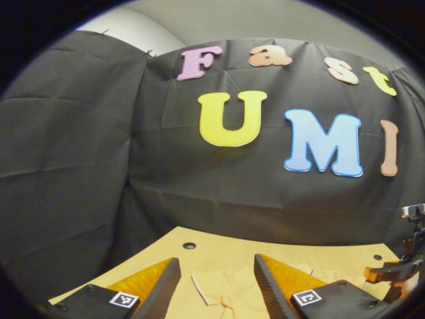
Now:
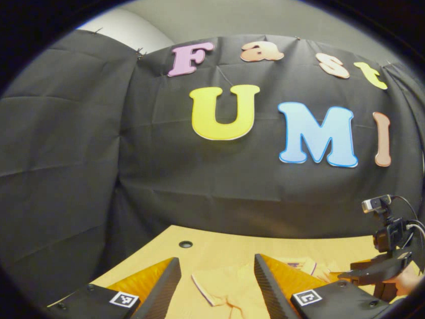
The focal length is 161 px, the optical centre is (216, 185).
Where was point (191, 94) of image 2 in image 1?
[199, 99]
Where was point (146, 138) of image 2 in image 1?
[156, 142]
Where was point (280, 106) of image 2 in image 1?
[287, 113]
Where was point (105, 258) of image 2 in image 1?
[111, 258]
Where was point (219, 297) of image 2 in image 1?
[215, 297]
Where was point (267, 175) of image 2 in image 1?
[271, 182]
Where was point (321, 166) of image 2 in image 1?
[325, 175]
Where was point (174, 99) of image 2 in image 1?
[183, 104]
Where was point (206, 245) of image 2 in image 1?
[209, 247]
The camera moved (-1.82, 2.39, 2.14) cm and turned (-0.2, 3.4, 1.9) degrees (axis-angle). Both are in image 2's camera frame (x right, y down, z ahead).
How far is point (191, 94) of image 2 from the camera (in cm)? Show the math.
In image 1: (199, 99)
Lens distortion: too large to triangulate
Depth ≈ 73.9 cm
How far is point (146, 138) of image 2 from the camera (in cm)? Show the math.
In image 1: (156, 142)
Lens distortion: too large to triangulate
Depth ≈ 83.1 cm
